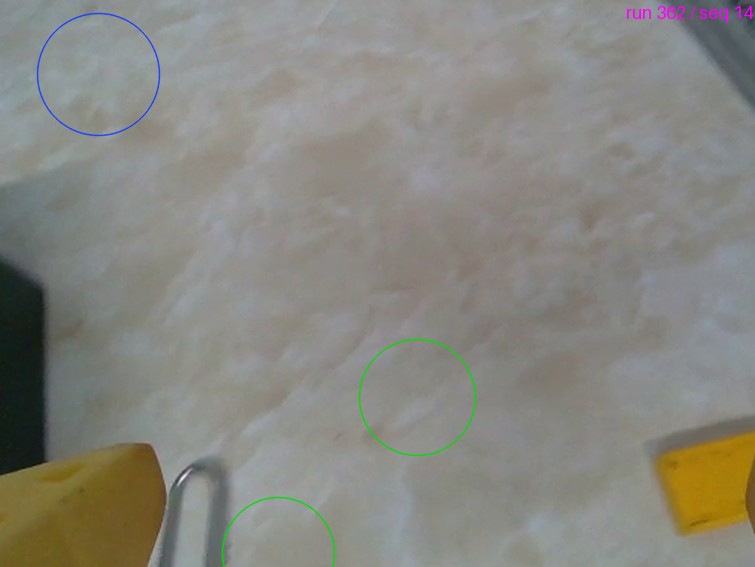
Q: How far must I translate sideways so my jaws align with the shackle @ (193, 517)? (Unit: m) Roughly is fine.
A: 0.11 to the left
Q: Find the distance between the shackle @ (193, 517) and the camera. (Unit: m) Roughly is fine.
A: 0.25
